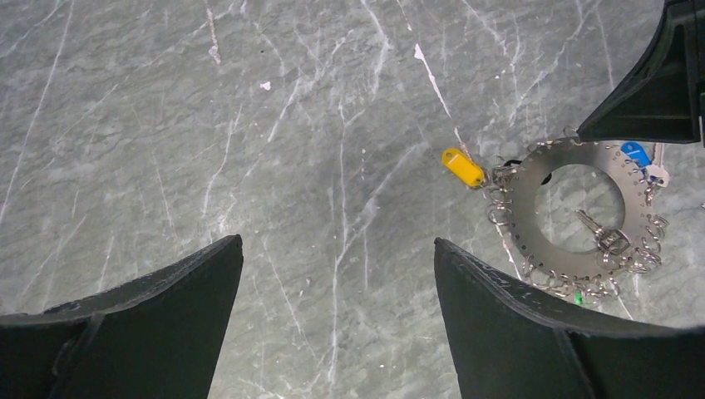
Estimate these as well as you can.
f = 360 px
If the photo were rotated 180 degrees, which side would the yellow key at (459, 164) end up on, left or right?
Left
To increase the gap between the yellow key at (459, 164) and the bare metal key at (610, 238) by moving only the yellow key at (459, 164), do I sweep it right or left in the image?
Left
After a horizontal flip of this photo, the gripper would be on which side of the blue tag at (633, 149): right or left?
Right
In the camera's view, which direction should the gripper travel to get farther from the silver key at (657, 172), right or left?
Left
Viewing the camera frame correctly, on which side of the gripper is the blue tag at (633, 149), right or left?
Right
